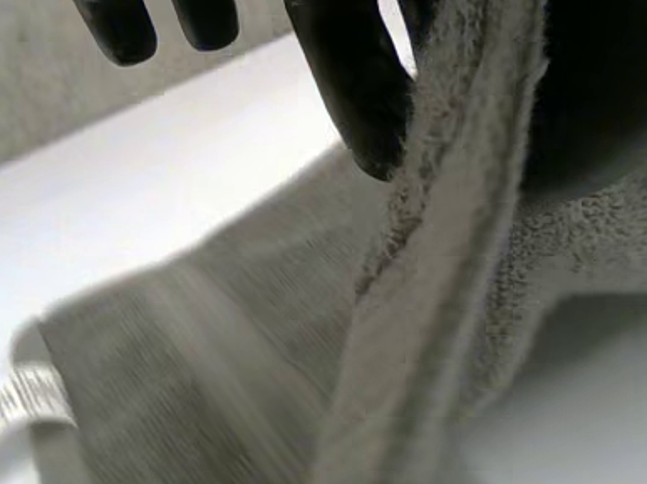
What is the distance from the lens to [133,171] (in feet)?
1.810

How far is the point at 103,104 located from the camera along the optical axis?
701 mm

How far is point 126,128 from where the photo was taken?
2.150ft

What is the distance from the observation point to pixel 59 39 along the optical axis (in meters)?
0.663

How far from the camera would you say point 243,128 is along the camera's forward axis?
21.85 inches

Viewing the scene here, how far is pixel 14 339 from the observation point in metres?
0.394

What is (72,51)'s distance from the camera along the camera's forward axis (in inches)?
26.45

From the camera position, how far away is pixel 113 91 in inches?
27.57

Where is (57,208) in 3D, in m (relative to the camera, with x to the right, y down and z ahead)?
(-0.205, -0.026, 0.540)

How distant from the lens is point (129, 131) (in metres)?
0.642

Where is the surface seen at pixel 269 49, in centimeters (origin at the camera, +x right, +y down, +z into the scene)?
(-5.8, -20.9, 72.4)

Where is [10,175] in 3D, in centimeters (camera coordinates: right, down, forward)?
(-29.0, -6.3, 65.4)
